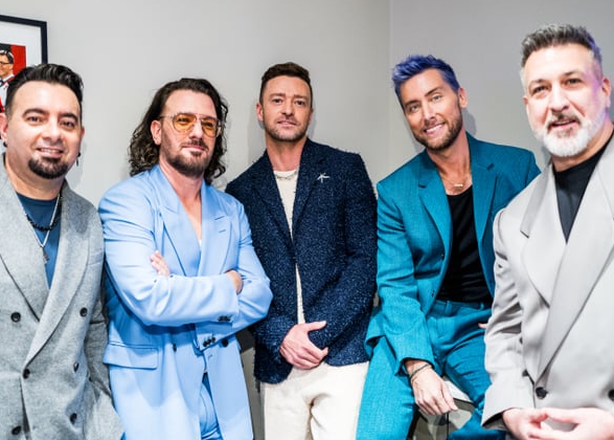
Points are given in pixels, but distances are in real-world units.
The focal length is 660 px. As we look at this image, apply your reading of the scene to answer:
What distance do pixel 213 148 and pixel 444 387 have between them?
1241 millimetres

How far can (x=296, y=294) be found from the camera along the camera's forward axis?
2.65m

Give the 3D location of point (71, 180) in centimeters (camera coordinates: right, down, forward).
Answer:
(-88, -15, 247)

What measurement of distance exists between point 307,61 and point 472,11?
85cm

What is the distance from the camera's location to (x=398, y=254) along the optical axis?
8.64 ft

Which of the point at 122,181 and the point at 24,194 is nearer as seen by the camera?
the point at 24,194

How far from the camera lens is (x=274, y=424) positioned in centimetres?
264

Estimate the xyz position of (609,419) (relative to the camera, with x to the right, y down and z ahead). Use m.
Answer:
(0.73, 0.48, 1.59)

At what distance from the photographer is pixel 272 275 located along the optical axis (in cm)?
264

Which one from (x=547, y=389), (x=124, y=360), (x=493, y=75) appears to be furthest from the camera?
(x=493, y=75)

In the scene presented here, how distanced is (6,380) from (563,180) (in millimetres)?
1603

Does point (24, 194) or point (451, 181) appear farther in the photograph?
point (451, 181)

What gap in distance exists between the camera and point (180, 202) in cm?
233

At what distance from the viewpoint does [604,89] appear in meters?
1.86

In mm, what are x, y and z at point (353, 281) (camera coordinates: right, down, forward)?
(183, 244, 2633)

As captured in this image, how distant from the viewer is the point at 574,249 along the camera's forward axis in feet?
5.57

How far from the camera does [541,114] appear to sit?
72.5 inches

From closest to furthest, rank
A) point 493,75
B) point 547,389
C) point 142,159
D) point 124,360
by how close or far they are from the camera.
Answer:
point 547,389 < point 124,360 < point 142,159 < point 493,75

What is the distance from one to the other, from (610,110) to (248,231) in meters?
1.62

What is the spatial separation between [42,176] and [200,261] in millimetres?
650

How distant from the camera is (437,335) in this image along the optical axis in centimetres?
250

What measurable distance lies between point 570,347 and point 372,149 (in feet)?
7.02

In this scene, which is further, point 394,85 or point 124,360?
point 394,85
